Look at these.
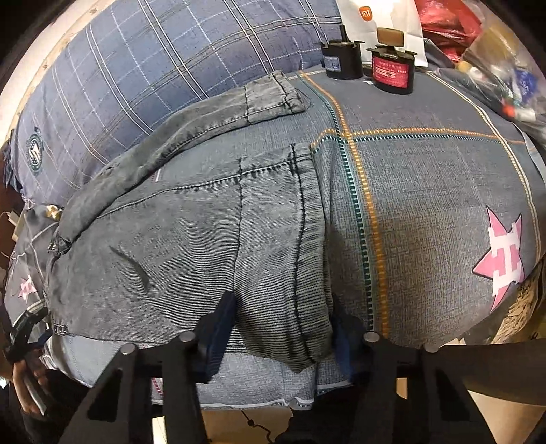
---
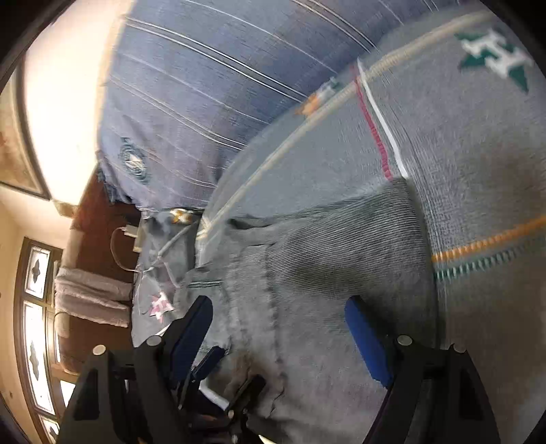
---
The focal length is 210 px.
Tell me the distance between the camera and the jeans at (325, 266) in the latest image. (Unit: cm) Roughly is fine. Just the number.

13

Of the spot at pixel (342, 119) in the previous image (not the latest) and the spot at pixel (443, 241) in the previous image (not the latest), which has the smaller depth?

spot at pixel (443, 241) in the previous image (not the latest)

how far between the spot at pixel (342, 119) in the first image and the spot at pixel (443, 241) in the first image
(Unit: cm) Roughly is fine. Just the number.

15

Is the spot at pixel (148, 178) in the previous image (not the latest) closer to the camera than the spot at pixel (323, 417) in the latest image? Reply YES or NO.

NO

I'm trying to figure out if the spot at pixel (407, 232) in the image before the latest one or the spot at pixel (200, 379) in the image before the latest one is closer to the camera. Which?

spot at pixel (200, 379) in the image before the latest one

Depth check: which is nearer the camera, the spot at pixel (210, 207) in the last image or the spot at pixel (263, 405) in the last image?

spot at pixel (263, 405) in the last image

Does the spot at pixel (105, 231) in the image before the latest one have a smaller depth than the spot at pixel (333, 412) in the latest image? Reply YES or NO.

NO

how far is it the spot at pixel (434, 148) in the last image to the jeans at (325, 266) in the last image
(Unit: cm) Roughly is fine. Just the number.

11

